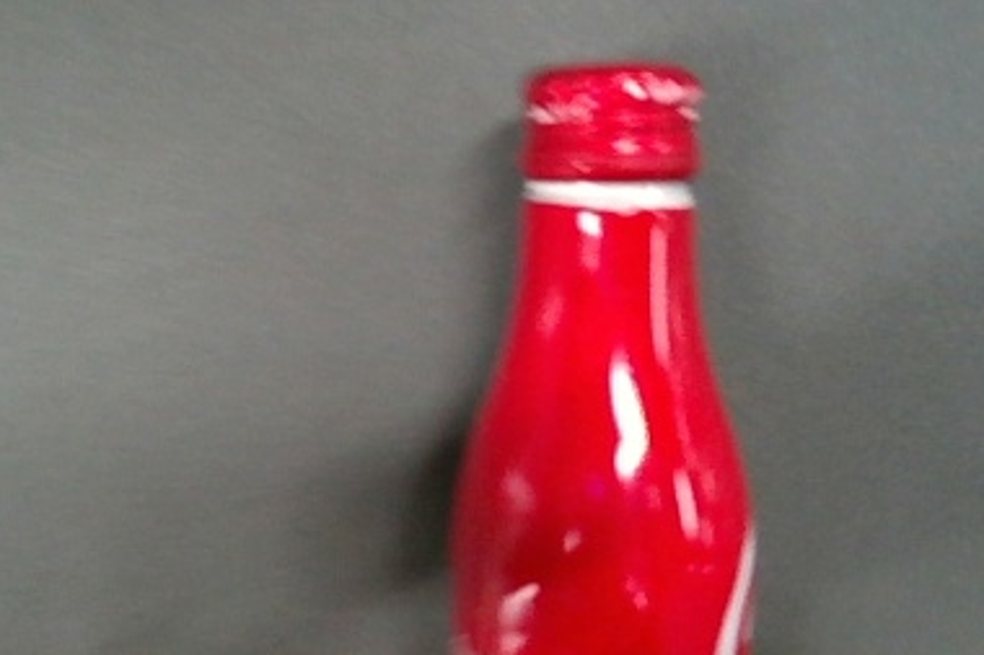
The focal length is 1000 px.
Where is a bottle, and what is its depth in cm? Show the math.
Location: (602, 544)
Edges: (454, 525), (752, 525)
Size in pixels = 752 - 454 = 298 px
Real size ≈ 4.8 cm
Depth = focal length × real size / size in pixels = 1000 × 4.8 / 298 = 16.1 cm
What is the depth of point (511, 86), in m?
0.177
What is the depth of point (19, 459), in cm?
19.0
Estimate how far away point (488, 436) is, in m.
0.162
